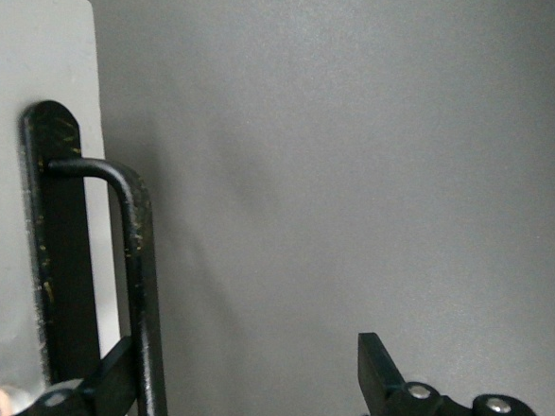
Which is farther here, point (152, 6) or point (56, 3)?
point (152, 6)

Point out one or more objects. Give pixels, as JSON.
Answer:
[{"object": "black wire handle", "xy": [140, 272]}]

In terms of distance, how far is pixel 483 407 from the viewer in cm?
9.5

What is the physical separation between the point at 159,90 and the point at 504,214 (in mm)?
276

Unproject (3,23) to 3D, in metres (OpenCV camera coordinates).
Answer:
(-0.096, -0.065, 0.130)

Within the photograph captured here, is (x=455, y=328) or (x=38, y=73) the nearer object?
(x=38, y=73)

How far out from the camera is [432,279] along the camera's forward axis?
27.8cm

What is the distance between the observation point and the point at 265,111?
277mm

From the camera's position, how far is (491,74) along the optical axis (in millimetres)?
265

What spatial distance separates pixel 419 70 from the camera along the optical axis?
268 mm

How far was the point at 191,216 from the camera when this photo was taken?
0.287m

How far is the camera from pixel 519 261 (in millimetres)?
273

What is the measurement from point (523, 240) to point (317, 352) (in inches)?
7.00

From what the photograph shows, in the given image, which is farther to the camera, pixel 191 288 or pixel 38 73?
pixel 191 288

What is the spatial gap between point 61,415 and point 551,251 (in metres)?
0.316

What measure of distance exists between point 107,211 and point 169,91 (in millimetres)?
141

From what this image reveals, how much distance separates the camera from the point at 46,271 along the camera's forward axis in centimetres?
13.4

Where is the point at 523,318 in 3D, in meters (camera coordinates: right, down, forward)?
(0.188, 0.084, 0.276)
